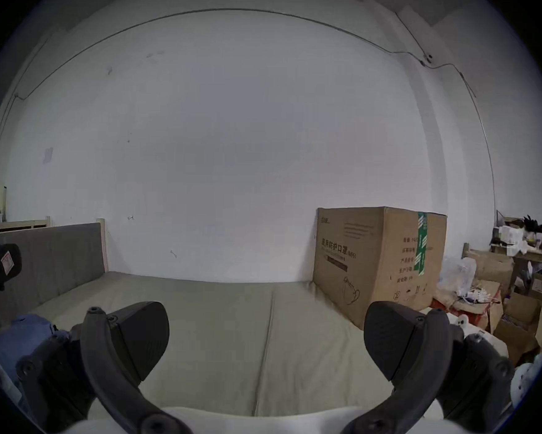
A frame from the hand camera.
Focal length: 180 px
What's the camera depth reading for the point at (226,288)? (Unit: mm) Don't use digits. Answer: nine hundred thirty-four millimetres
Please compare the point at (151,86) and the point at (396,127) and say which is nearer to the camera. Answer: the point at (151,86)
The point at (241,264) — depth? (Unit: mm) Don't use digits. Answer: one thousand fifty-nine millimetres
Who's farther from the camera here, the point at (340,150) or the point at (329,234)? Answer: the point at (340,150)
